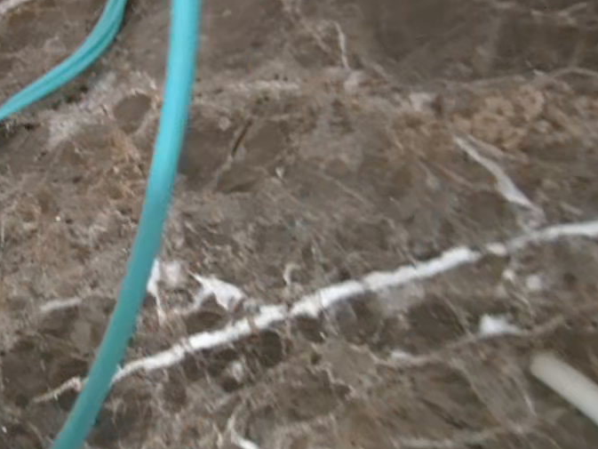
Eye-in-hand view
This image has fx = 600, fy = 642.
Input: So how far away from us is point (508, 239) in this picture? Round it.
Output: about 23 cm
Input: How far apart, point to point, are point (288, 379) and point (590, 116)? Round it.
Output: about 14 cm
Input: From this vantage point, how far off is point (219, 125)? Round it.
Output: about 25 cm
Input: I need to know if point (213, 142) is closer than 11 cm to the camera. Yes or no?
Output: no
Input: Can you estimate how far point (409, 337) is from point (508, 239)? Round it.
Output: about 5 cm
Input: How far is point (388, 356) from where the picture was taken? Round it.
Output: about 22 cm
Input: In this picture, how far from the camera is point (590, 116)? Round it.
Output: about 24 cm
Input: Camera-to-point (409, 337) range? Round it.
Output: about 22 cm
